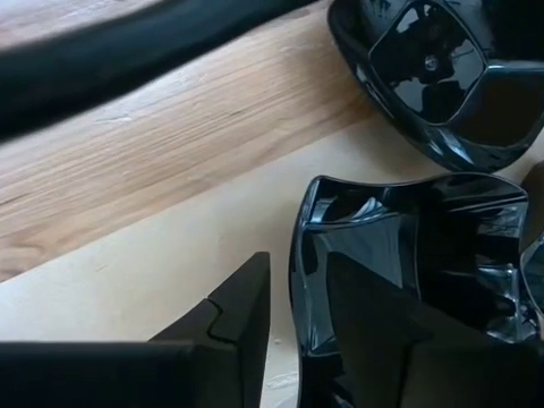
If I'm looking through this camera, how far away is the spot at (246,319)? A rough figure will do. 7cm
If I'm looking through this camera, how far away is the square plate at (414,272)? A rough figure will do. 13cm
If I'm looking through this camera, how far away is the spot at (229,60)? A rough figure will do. 12cm
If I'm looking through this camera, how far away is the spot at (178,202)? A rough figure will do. 12cm
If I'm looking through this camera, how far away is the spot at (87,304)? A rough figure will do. 11cm
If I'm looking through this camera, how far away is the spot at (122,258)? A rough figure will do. 11cm
